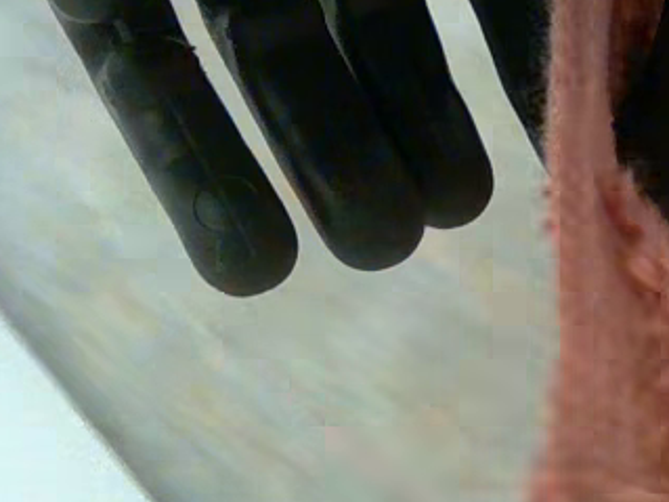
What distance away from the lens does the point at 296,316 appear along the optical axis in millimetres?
579

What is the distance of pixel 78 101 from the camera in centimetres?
68.6

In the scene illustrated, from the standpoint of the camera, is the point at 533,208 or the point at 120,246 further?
the point at 120,246

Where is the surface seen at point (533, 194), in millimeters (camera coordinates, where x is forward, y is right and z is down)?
(533, 132, -38)

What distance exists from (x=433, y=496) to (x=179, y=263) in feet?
0.820

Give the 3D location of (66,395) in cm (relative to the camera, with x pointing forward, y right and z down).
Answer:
(63.1, -19.2, 10.6)

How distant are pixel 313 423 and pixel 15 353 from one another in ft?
0.797

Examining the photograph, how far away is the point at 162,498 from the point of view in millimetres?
589

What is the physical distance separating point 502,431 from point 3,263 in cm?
41.1

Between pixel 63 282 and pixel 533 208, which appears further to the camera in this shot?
pixel 63 282

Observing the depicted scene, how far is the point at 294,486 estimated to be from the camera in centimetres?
55.5

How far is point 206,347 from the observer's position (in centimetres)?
60.1

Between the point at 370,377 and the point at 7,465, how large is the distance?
0.267 meters

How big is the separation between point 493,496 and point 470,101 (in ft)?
0.865

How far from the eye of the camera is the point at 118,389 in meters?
0.621

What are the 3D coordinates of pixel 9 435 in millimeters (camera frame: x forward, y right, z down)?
(626, -230, 133)

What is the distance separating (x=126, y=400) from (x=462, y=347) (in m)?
0.249

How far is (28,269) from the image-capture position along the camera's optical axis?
67.1cm

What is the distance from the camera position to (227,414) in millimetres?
584

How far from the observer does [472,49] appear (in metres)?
0.571
